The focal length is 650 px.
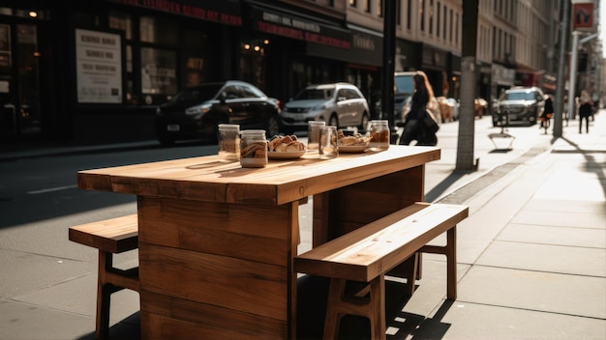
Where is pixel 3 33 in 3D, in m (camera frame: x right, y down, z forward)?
(-7.54, -3.45, 16.31)

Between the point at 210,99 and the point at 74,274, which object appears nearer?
the point at 74,274

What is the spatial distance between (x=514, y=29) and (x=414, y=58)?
3345 cm

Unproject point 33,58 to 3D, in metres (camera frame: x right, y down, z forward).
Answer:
(-7.17, -2.97, 17.23)

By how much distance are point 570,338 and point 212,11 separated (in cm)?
1904

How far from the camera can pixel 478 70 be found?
184 ft

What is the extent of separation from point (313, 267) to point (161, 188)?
768 millimetres

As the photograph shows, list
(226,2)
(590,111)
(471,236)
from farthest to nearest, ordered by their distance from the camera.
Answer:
(590,111) > (226,2) > (471,236)

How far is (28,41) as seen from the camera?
55.8ft

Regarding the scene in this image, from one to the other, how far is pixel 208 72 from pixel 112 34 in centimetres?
511

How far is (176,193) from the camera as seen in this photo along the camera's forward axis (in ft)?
9.43

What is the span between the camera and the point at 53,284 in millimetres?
4512

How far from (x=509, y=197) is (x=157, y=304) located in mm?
6223

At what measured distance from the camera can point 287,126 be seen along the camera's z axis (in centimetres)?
2166

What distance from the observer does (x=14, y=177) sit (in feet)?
34.8

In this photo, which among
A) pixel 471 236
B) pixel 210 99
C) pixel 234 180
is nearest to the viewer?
pixel 234 180

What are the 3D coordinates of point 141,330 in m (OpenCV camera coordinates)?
(-0.84, 0.84, 3.37)

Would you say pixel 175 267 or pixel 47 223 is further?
pixel 47 223

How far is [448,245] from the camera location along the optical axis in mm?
4277

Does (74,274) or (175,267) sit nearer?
(175,267)

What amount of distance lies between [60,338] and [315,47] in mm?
25279

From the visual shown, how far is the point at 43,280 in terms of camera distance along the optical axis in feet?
15.2

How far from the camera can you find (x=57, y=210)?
758 cm
